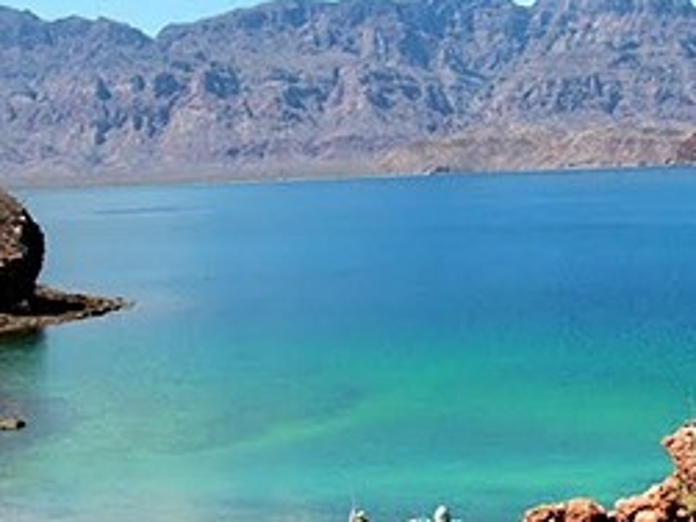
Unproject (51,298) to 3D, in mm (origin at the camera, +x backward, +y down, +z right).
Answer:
(-75429, 1903, -14898)

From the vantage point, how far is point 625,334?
5594 centimetres

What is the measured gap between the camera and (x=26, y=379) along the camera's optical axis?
175ft

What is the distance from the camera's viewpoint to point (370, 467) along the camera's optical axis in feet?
119

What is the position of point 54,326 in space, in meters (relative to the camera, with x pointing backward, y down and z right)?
(-68.56, 3.00, -13.42)

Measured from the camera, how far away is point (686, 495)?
11750 millimetres

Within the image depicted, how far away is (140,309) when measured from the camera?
251 feet

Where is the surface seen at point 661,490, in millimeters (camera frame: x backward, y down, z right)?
(-11961, 1907, 2608)

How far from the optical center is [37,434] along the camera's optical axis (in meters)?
43.2

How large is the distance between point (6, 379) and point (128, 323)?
17342mm

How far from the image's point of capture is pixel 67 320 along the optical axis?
70.4 metres

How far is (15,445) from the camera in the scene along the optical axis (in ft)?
137

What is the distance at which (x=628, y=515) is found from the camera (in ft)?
39.6
